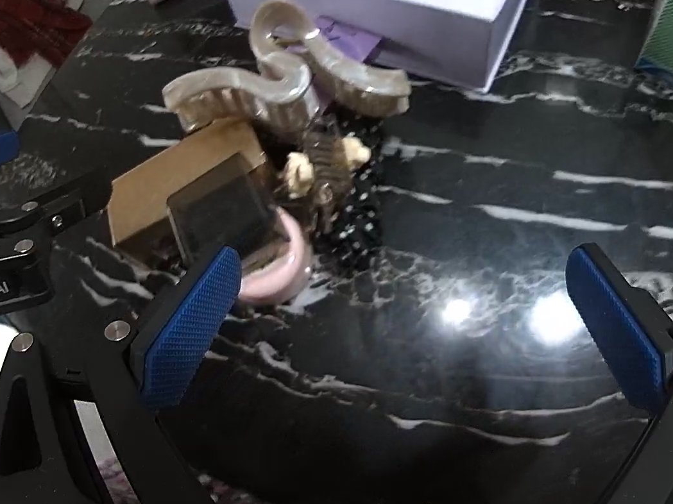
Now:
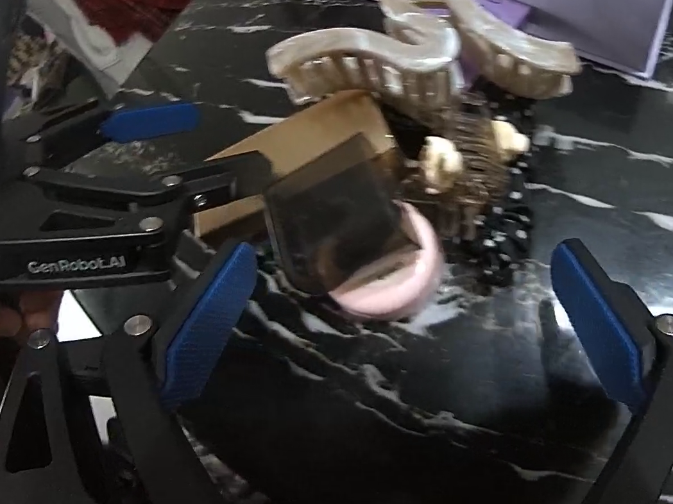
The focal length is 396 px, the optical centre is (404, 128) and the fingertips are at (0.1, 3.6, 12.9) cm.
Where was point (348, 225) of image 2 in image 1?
[232, 226]
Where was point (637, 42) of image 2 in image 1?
[471, 65]
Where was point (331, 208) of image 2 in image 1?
[219, 213]
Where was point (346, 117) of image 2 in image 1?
[228, 139]
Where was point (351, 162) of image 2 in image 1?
[233, 176]
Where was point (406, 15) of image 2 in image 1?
[270, 55]
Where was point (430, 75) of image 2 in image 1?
[289, 105]
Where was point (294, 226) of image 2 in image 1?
[191, 229]
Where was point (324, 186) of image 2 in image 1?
[213, 196]
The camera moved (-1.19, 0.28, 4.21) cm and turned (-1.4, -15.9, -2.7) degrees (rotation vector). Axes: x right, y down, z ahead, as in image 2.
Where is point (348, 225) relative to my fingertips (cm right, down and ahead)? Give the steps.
Match in image 1: (232, 226)
Lens distortion: too large to triangulate
Estimated depth ≈ 13.3 cm
Right of the camera = (x - centre x) * depth / focal length = (348 - 404) * 13.3 / 396 = -1.9 cm
Down from the camera = (y - centre y) * depth / focal length = (225 - 128) * 13.3 / 396 = 3.3 cm
From the fingertips = (right, down, depth) - fingertips = (-1.9, 3.3, 13.3) - (0.1, 3.6, 12.9) = (-2.0, -0.3, 0.4) cm
If I closed now, would that point be between the fingertips? maybe
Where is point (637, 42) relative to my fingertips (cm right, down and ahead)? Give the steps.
Match in image 1: (471, 65)
Lens distortion: too large to triangulate
Estimated depth ≈ 17.5 cm
Right of the camera ≈ 12.0 cm
Down from the camera ≈ -4.4 cm
From the fingertips = (right, down, depth) - fingertips = (12.0, -4.4, 17.5) - (0.1, 3.6, 12.9) = (11.9, -8.0, 4.6) cm
If I closed now, would that point be between the fingertips? no
